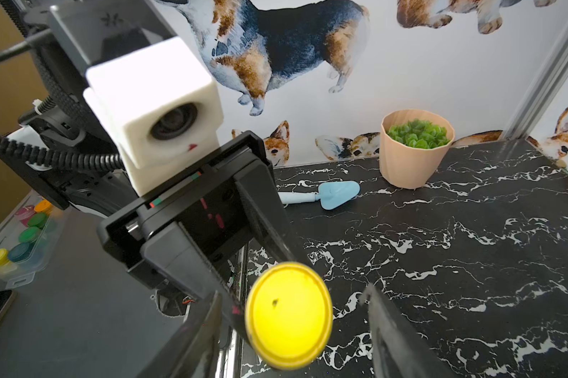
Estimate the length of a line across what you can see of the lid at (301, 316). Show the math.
True span ≈ 3.1 cm
Endpoints: (244, 316), (333, 316)
Apparent span = 333 - 244 = 89 px
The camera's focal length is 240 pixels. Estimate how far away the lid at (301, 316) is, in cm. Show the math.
Distance from the camera = focal length * true span / apparent span = 240 * 3.1 / 89 = 8.4 cm
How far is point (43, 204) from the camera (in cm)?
54.6
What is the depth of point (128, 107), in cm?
6.8
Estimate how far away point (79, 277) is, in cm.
45.2
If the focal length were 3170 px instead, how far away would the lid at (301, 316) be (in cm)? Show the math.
Distance from the camera = focal length * true span / apparent span = 3170 * 3.1 / 89 = 110.4 cm
